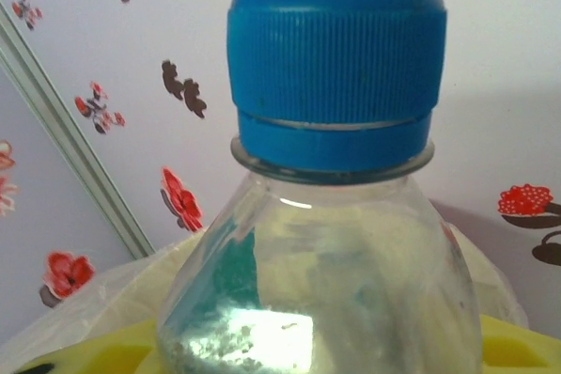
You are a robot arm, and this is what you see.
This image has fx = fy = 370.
The side-to-side move that centers the gripper on the blue cap located at (335, 74) is 0.4 cm to the right.
Seen from the wrist camera, the blue cap located at (335, 74) sits off the gripper axis vertically, at 6.2 cm up.
